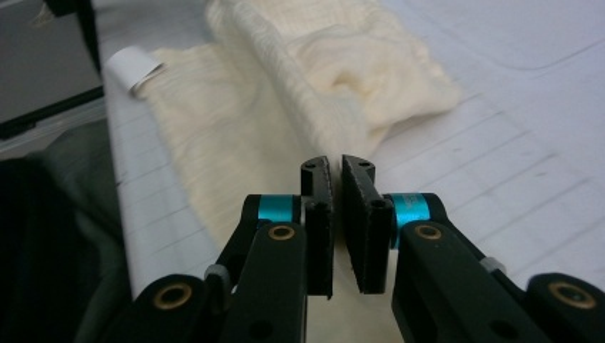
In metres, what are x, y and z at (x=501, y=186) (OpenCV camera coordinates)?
(0.109, 0.008, 0.169)

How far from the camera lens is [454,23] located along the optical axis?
255 millimetres

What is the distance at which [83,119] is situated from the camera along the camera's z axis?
1229 mm

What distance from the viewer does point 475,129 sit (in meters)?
0.192

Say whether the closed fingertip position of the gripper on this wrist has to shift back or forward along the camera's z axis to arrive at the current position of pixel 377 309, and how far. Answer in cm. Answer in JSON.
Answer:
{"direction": "forward", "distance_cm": 2.9}

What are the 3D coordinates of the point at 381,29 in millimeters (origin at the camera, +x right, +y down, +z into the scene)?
(60, -106, 231)

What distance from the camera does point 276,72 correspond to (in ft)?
0.560

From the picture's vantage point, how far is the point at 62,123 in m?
1.231

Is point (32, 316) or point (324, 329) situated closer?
point (324, 329)

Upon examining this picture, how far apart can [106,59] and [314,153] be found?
262 millimetres

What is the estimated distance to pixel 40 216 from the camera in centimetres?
25.6

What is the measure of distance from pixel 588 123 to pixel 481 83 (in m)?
0.064

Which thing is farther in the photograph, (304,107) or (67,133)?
(67,133)

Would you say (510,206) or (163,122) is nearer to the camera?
(510,206)

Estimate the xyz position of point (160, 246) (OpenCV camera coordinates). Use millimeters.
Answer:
(-80, 42, 174)

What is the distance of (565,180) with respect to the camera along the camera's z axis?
0.166 m

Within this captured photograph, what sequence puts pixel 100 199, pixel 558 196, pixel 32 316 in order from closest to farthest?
1. pixel 558 196
2. pixel 32 316
3. pixel 100 199

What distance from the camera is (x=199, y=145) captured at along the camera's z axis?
0.211m

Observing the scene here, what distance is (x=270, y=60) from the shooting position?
0.175 m

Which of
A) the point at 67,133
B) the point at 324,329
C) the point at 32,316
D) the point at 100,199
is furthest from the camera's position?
the point at 67,133

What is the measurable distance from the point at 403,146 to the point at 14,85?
1900mm

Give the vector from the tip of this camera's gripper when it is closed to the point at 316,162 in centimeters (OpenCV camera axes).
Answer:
(-0.4, -0.9, -1.1)

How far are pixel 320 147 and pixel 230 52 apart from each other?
0.523 feet

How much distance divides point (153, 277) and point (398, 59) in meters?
0.192

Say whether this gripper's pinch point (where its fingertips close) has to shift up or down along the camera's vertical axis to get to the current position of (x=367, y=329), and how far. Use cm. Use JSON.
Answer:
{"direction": "down", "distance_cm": 6.4}

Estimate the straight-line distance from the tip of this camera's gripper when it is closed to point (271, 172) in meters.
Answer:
0.077
